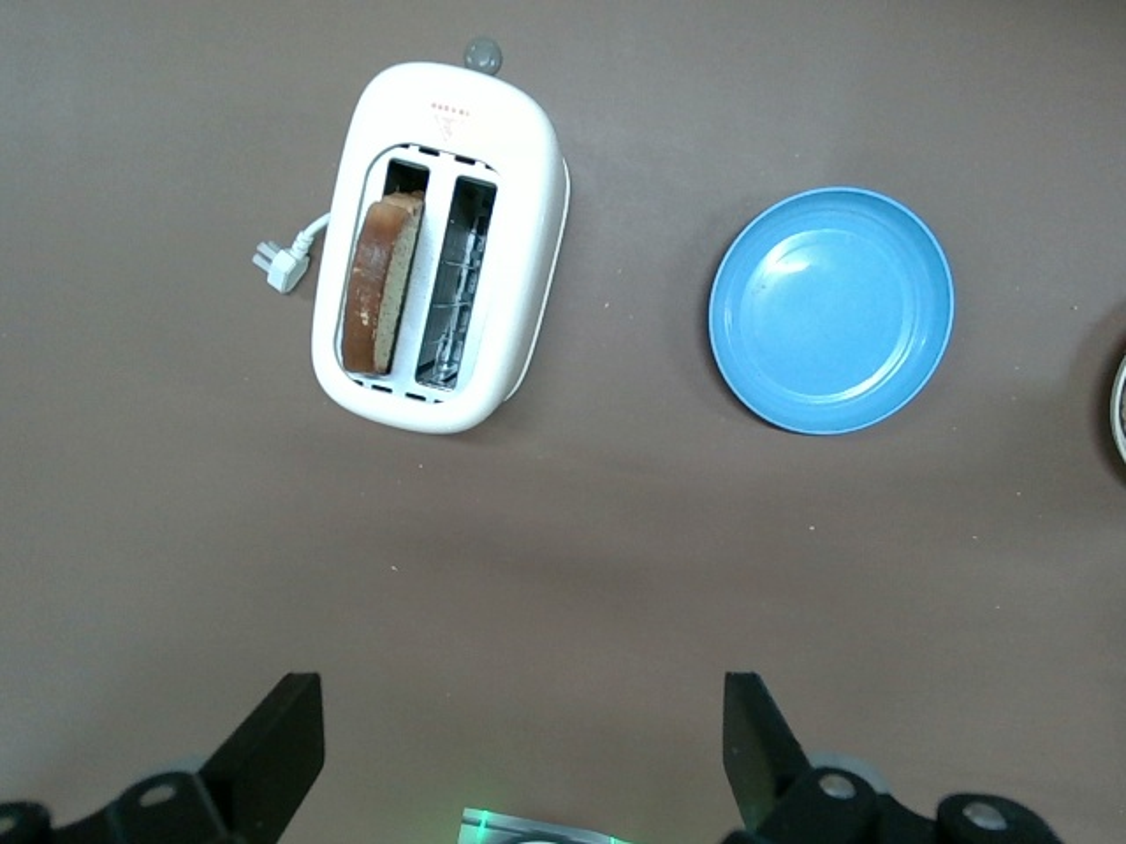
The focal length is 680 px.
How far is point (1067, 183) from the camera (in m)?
0.548
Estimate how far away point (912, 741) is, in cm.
64.5
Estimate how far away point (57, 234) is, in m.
0.569
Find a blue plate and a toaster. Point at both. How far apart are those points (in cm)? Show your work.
Blue plate: pixel (831, 317), depth ~ 56.2 cm
Toaster: pixel (447, 132), depth ~ 39.6 cm
Gap across the image ~ 29.9 cm
Depth gap = 56.2 - 39.6 = 16.6 cm
Total distance = sqrt(gap across the image**2 + depth gap**2) = sqrt(29.9**2 + 16.6**2) = 34.2 cm
